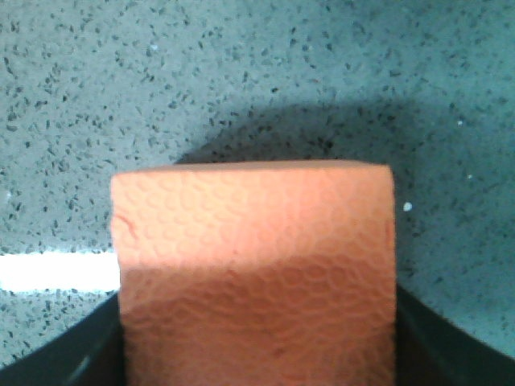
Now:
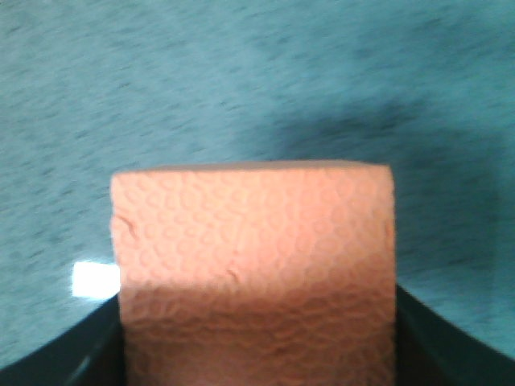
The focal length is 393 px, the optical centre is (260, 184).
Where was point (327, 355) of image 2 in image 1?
moved
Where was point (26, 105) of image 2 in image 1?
out of view
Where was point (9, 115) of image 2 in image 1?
out of view
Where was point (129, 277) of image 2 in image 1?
moved
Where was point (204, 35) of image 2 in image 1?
out of view
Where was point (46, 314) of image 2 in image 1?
out of view
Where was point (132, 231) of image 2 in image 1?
moved
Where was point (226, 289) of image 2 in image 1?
moved
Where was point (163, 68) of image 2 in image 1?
out of view
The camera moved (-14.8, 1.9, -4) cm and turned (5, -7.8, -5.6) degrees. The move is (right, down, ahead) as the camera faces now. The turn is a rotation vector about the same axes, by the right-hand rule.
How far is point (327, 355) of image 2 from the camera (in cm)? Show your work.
Same point in image 1: it moved, so can't triangulate
Estimated depth ≈ 7.6 cm
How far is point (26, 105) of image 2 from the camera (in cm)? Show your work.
Same point in image 1: out of view, so can't triangulate
Estimated depth ≈ 20.8 cm
